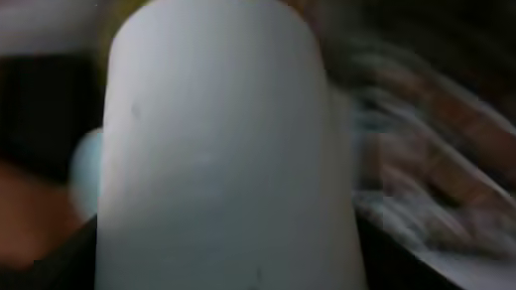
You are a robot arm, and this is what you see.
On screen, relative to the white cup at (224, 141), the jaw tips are lower.
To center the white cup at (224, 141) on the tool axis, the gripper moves 0.1cm to the right and 3.7cm up.
